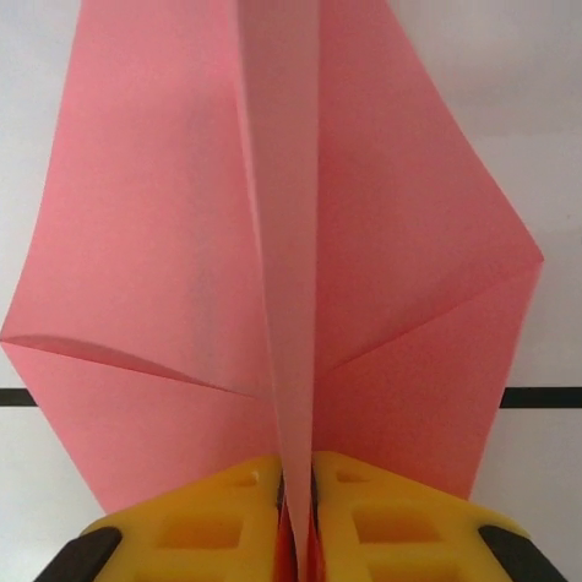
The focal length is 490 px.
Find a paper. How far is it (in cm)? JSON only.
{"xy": [279, 254], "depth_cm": 9.4}
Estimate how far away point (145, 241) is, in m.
0.10
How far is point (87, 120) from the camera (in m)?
0.10
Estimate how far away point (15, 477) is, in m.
0.10
